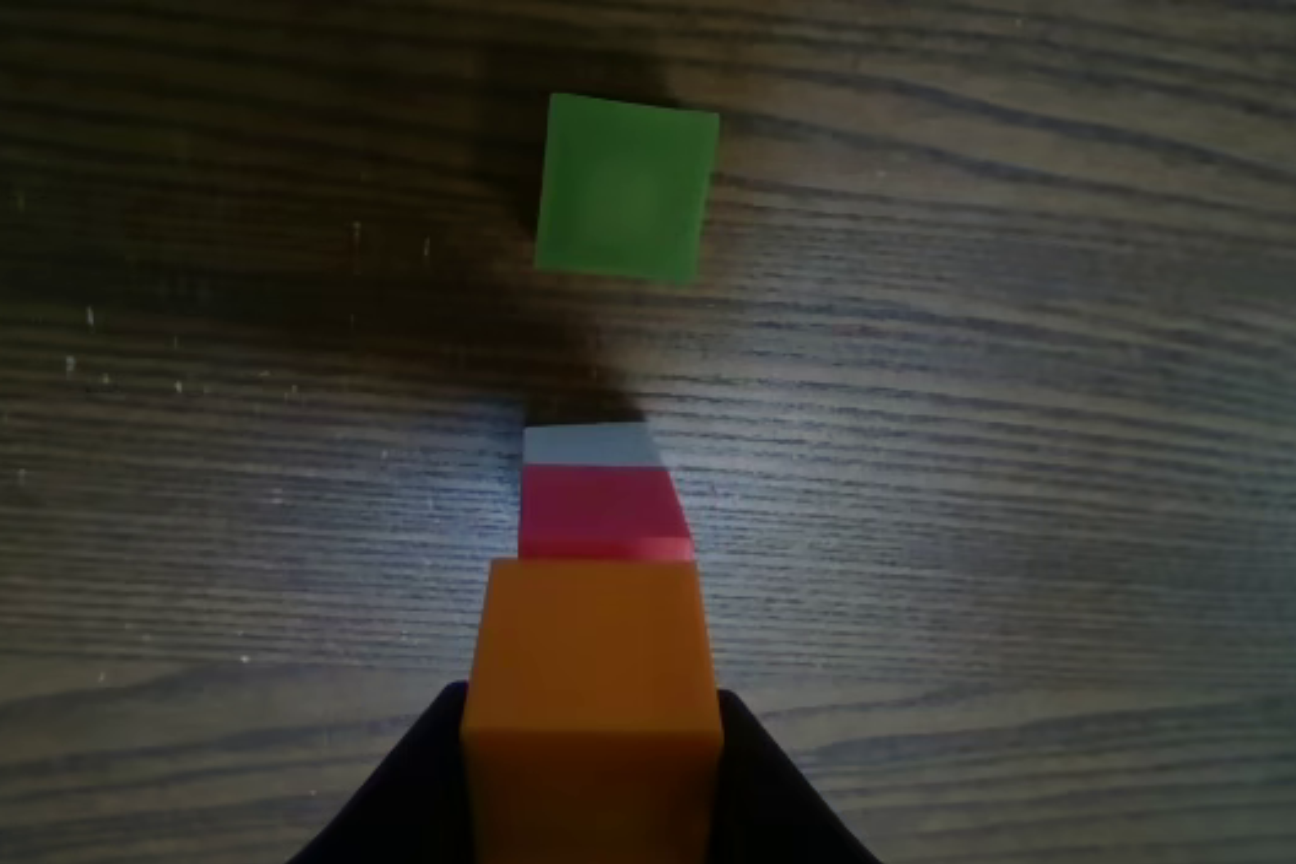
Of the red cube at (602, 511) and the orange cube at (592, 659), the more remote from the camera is the red cube.
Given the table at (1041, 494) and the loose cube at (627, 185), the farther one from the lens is the table.
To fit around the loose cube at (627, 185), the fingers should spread 2.5 centimetres.
